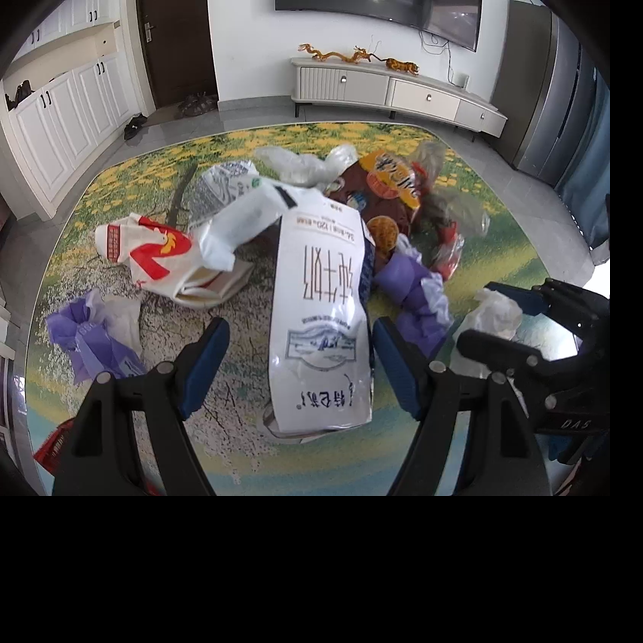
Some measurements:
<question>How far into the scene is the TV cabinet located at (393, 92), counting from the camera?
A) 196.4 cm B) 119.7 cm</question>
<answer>B</answer>
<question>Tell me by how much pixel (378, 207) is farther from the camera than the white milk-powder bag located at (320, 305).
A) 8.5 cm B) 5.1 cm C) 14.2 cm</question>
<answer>B</answer>
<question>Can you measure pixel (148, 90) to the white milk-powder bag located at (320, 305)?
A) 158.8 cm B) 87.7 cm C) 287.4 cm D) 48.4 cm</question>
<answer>C</answer>
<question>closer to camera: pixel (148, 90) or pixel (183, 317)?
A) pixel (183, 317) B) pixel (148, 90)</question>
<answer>A</answer>
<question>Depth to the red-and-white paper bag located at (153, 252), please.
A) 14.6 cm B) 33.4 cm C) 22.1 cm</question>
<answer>A</answer>
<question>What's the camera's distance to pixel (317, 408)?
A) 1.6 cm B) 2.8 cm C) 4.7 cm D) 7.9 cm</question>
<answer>D</answer>
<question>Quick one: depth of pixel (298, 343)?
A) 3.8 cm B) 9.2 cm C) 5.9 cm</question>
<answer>B</answer>
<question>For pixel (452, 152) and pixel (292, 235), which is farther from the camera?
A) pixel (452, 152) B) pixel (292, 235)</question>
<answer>A</answer>
